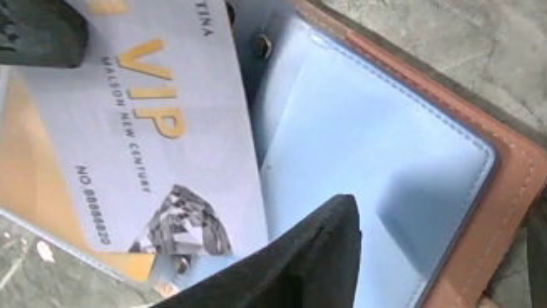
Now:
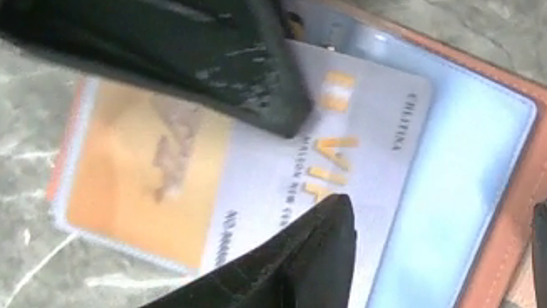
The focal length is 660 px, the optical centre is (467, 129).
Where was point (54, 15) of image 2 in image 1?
moved
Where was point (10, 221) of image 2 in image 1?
out of view
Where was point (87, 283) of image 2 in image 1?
out of view
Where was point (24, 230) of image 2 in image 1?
out of view
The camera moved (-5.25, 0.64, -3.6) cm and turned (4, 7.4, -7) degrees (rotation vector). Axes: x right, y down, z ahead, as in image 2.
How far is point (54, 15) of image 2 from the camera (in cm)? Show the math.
In image 1: it moved, so can't triangulate
Estimated depth ≈ 15.8 cm
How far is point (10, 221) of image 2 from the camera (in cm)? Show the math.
In image 1: out of view, so can't triangulate
Estimated depth ≈ 24.6 cm
